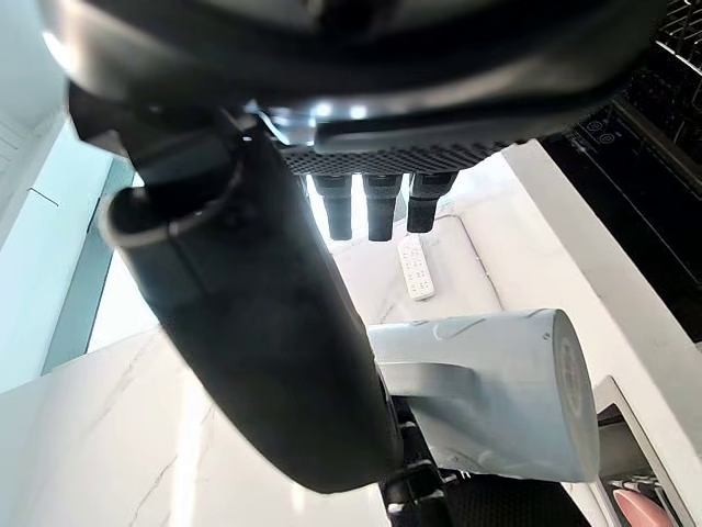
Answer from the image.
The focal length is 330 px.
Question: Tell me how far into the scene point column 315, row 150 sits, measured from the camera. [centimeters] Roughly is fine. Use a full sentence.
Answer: The camera's distance to point column 315, row 150 comes out to 7 centimeters.

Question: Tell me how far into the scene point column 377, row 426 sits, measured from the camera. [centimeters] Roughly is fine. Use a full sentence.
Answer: The camera's distance to point column 377, row 426 comes out to 8 centimeters.

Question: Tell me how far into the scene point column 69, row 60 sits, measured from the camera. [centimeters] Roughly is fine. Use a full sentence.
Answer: The camera's distance to point column 69, row 60 comes out to 4 centimeters.

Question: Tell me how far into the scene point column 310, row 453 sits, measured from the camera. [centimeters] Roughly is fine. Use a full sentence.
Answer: The camera's distance to point column 310, row 453 comes out to 7 centimeters.

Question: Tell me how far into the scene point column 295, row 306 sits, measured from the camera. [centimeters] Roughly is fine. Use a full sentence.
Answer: The camera's distance to point column 295, row 306 comes out to 6 centimeters.

